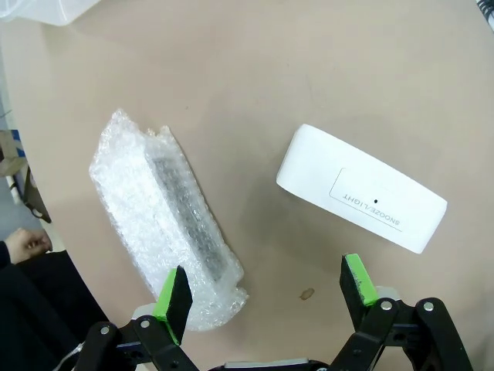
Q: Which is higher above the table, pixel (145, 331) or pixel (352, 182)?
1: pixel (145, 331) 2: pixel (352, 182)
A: 1
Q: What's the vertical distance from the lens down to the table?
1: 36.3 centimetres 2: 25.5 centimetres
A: 2
